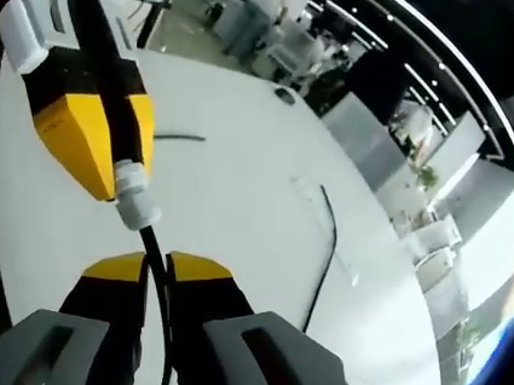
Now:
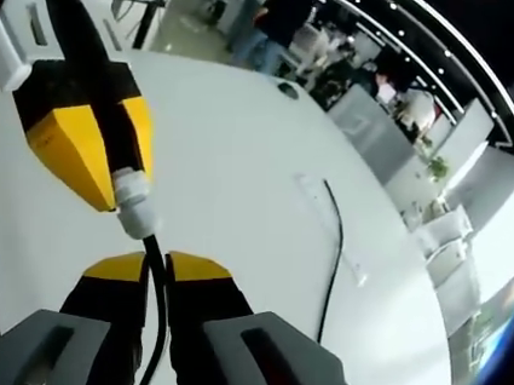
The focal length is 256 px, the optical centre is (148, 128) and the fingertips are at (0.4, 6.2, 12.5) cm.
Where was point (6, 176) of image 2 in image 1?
[17, 169]
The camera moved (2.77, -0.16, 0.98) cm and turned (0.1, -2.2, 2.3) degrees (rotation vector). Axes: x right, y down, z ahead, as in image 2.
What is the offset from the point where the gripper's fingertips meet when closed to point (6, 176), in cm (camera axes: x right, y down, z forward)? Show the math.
Match in image 1: (17, 169)
Lens distortion: too large to triangulate
Depth by eye ≈ 28.2 cm
Right of the camera ≈ -17.7 cm
Down from the camera ≈ 6.0 cm
From the fingertips = (right, down, depth) - fingertips = (-17.7, 6.0, 28.2) - (0.4, 6.2, 12.5) = (-18.1, -0.2, 15.7) cm
Between the fingers? no
